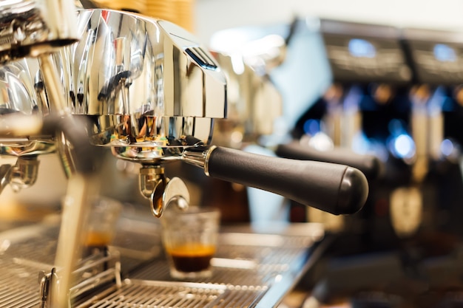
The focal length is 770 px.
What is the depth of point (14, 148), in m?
0.579
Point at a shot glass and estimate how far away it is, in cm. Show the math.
Pixel: (190, 241)
Endpoints: (188, 278), (192, 207)
Apparent size = sqrt((192 - 188)^2 + (278 - 207)^2) = 71 px
Physical size ≈ 6.7 cm
Depth = focal length * physical size / apparent size = 770 * 6.7 / 71 = 72.7 cm
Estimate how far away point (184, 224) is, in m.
0.720
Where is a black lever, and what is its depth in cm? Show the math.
Pixel: (293, 178)
Endpoints: (207, 159), (367, 196)
Apparent size = sqrt((367 - 207)^2 + (196 - 159)^2) = 164 px
Physical size ≈ 11.2 cm
Depth = focal length * physical size / apparent size = 770 * 11.2 / 164 = 52.6 cm
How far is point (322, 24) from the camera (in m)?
1.023
